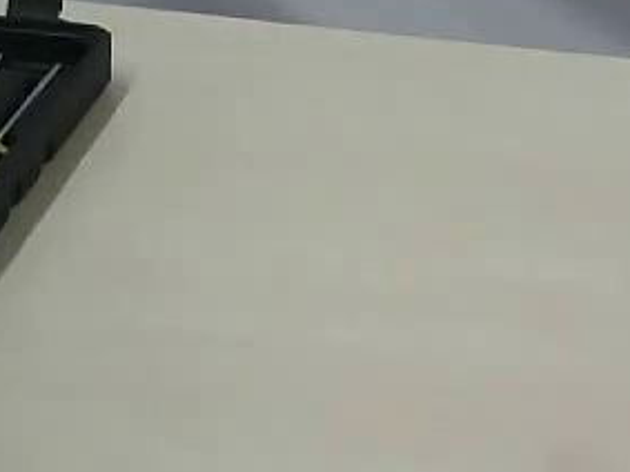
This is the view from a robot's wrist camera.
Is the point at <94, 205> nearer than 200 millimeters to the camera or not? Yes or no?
no

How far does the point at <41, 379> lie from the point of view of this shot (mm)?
402

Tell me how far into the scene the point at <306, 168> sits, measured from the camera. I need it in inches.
21.0

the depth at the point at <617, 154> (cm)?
55.0

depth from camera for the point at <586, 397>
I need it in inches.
15.5

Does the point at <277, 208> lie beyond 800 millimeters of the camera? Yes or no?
no

